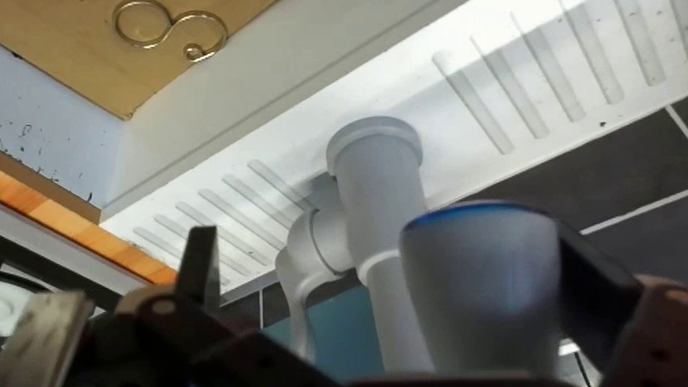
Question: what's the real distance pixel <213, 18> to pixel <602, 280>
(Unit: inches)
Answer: Estimated: 11.5 inches.

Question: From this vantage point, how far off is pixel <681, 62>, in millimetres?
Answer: Approximately 289 millimetres.

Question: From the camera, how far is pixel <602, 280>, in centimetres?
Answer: I'd say 13.5 centimetres.

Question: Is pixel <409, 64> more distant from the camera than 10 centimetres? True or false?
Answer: true

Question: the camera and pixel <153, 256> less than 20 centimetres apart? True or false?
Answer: false

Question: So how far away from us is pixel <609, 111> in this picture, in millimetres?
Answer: 309 millimetres, roughly.

